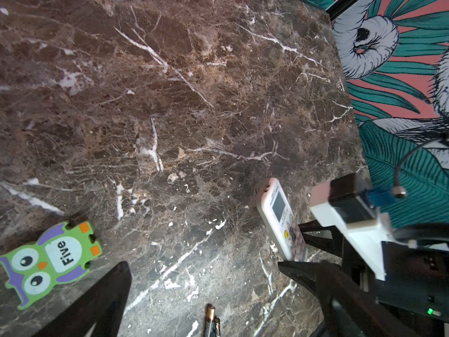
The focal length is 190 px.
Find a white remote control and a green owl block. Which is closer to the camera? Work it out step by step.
White remote control: at (273, 204), depth ≈ 21.8 cm
Green owl block: at (50, 262), depth ≈ 17.8 cm
Depths: 17.8 < 21.8
Closer: green owl block
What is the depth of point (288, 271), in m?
0.239
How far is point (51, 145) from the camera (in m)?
0.205
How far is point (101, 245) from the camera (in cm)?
20.8
